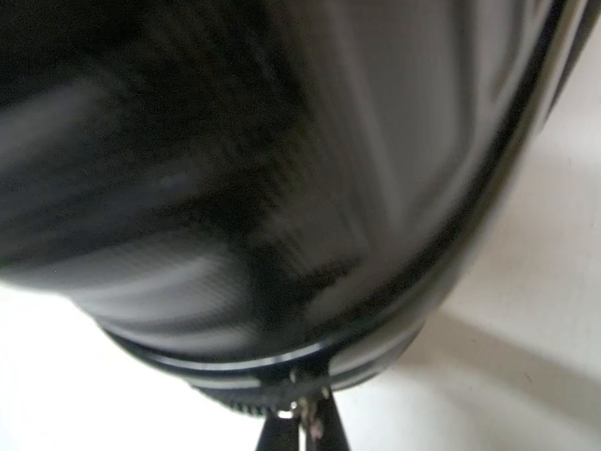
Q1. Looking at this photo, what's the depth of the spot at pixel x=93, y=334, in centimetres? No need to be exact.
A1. 23

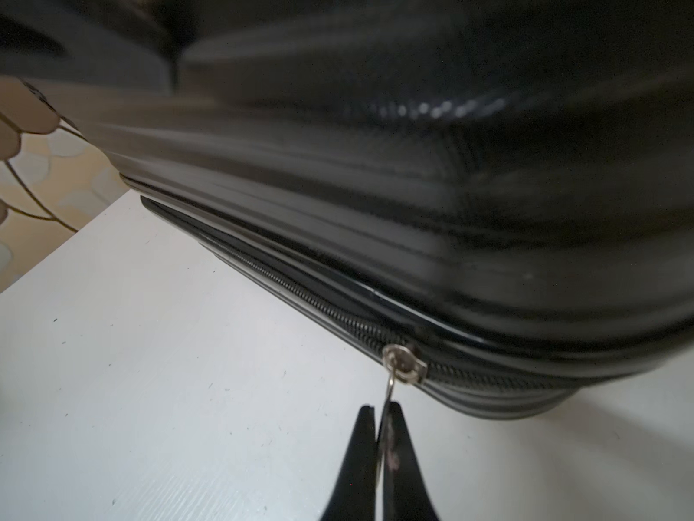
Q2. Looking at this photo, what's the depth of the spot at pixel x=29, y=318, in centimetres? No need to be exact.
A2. 41

